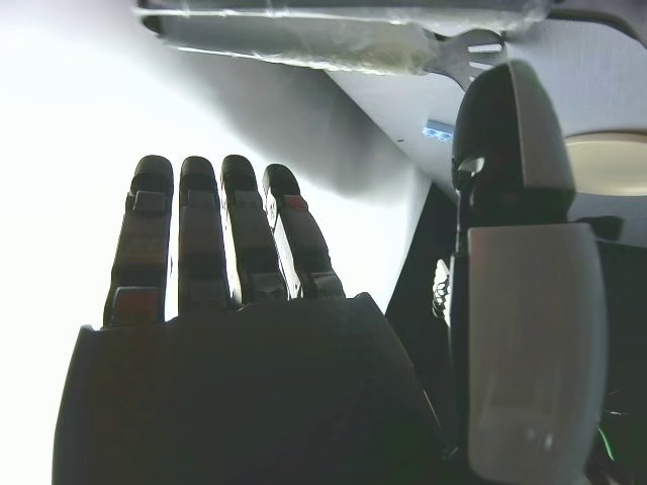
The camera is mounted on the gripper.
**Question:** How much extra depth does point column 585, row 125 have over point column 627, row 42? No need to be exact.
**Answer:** 9 cm more distance.

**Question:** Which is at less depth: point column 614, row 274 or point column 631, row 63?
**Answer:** That would be point column 631, row 63.

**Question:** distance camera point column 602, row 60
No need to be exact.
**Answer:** Maybe 20 cm.

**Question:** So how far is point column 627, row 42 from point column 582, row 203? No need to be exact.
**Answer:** Best guess: 34 cm.

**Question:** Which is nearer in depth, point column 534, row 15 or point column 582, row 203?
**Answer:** Should be point column 534, row 15.

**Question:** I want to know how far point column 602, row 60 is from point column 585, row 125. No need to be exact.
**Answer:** ~9 cm

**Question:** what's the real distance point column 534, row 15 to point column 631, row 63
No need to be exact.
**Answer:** Approximately 17 cm.

